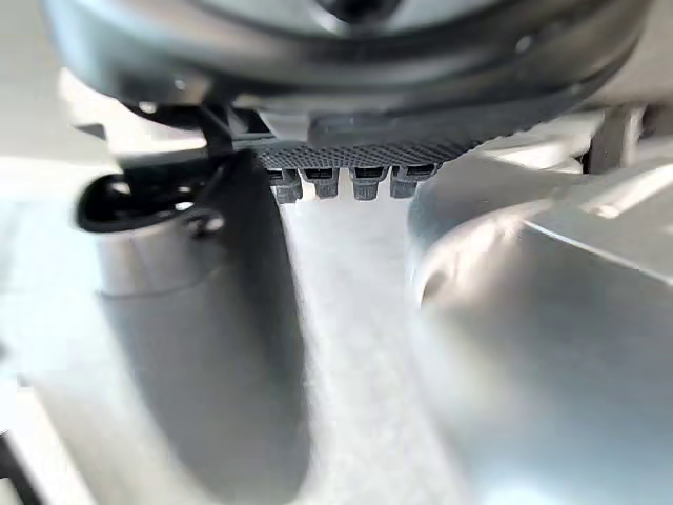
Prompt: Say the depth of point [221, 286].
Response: Close to 5.0cm.

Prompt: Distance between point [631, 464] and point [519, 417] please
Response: ~2.3cm

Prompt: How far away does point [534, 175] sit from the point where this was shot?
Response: Point [534, 175] sits about 14.7cm away.

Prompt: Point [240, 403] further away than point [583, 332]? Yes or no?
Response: no

